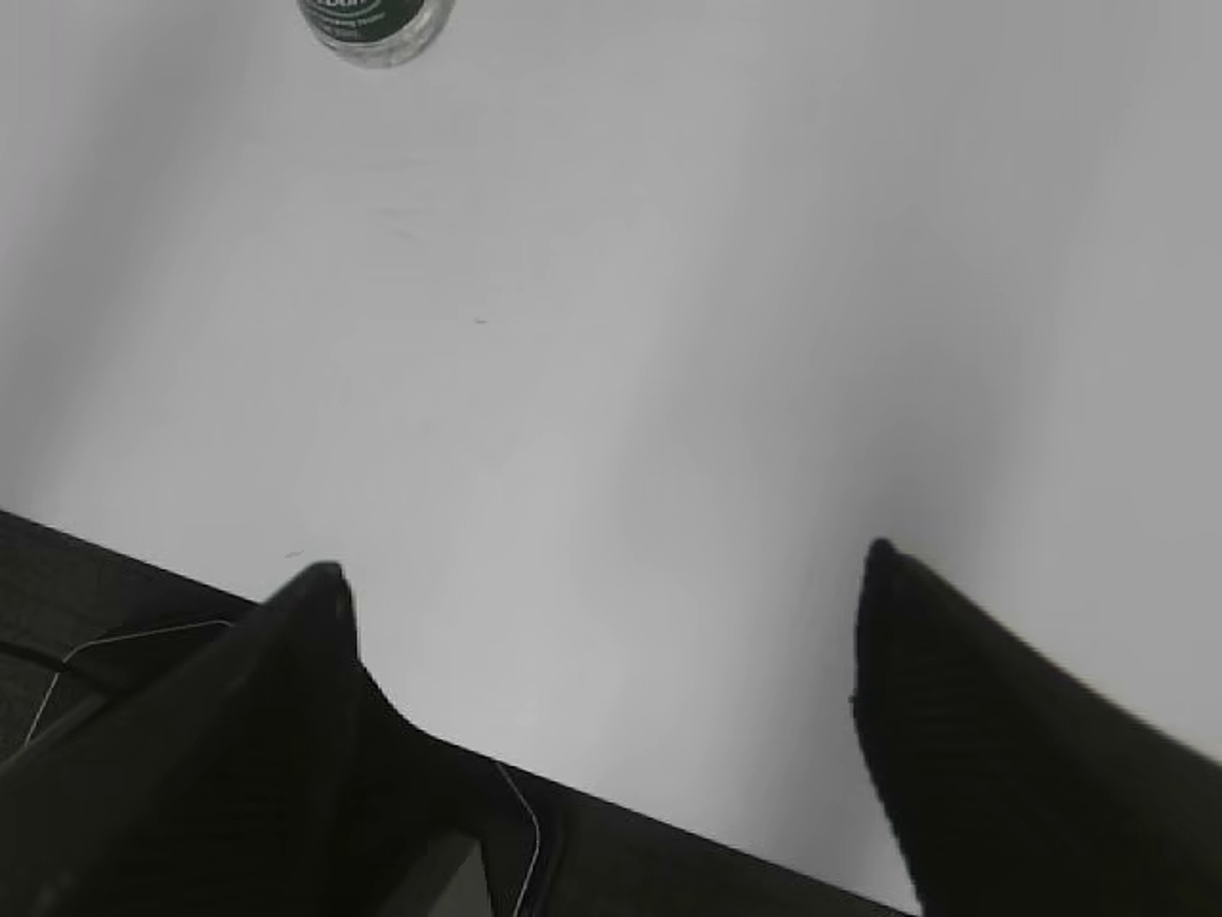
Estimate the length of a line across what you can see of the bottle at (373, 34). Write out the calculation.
Actual span ≈ 5.6 cm
Edge pixels: (314, 34), (438, 34)
Apparent span = 438 − 314 = 124 px
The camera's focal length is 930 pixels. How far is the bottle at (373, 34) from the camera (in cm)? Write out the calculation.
Distance from the camera = focal length × actual span ÷ apparent span = 930 × 5.6 ÷ 124 = 42.0 cm
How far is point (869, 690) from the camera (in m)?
0.115
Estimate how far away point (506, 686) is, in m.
0.378
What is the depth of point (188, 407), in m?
0.400
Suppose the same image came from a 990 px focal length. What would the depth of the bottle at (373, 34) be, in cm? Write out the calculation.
Distance from the camera = focal length × actual span ÷ apparent span = 990 × 5.6 ÷ 124 = 44.7 cm
